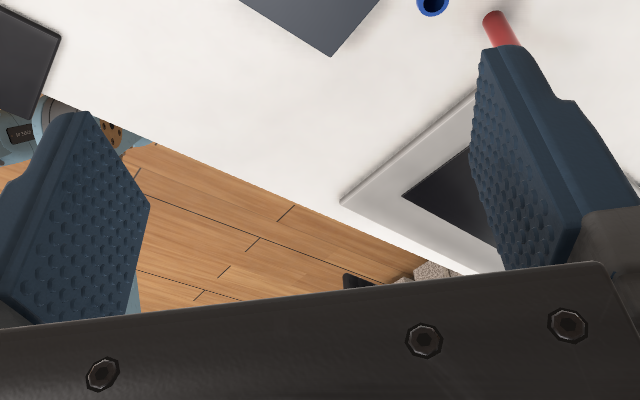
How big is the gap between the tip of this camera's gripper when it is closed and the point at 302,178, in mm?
578

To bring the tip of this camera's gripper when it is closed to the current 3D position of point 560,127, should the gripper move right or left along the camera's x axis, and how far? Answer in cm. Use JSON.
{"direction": "right", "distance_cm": 5.2}

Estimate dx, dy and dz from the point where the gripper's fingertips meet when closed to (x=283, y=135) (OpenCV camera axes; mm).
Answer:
(-41, -69, 513)

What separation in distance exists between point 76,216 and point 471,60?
0.540m

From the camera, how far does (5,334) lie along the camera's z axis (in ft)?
0.237

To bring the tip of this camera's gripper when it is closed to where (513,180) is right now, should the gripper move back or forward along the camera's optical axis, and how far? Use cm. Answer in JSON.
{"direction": "back", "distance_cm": 3.1}

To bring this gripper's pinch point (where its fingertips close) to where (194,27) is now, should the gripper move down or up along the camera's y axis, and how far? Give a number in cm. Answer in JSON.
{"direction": "up", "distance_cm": 16.8}

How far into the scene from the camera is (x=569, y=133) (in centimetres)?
8.9

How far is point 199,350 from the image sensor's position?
0.216 feet

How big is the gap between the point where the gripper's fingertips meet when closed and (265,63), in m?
0.453

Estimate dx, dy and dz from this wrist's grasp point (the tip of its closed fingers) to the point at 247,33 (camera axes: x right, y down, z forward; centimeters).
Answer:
(-7.2, -16.4, 39.8)

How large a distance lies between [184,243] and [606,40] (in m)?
1.806

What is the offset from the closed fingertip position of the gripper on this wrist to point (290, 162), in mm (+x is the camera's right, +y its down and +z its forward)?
(-34, -36, 552)

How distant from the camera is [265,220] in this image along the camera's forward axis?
197.5 centimetres

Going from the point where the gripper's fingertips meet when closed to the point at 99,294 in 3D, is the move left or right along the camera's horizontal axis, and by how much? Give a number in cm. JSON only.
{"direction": "left", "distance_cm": 4.5}

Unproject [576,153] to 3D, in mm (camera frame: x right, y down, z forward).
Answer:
(45, -8, 86)

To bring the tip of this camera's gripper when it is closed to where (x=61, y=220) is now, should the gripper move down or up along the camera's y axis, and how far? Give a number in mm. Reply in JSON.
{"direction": "down", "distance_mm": 21}

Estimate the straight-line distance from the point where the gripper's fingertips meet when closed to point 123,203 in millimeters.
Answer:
49

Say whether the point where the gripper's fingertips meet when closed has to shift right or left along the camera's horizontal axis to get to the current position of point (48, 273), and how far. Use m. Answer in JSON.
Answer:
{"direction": "left", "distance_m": 0.047}

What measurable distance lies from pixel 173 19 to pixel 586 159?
1.662 feet
